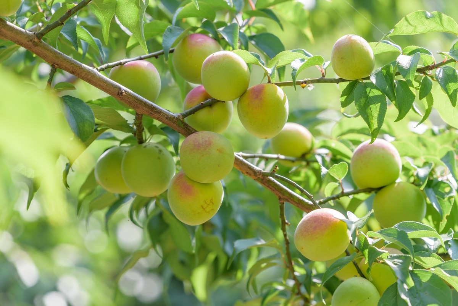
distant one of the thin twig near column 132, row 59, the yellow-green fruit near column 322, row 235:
the thin twig
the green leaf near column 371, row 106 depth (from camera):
49.6 cm
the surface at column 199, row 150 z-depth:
48.6 cm
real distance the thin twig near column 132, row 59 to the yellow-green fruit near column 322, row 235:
21.5 cm
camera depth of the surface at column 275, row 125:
51.5 cm
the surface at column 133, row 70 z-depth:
55.0 cm
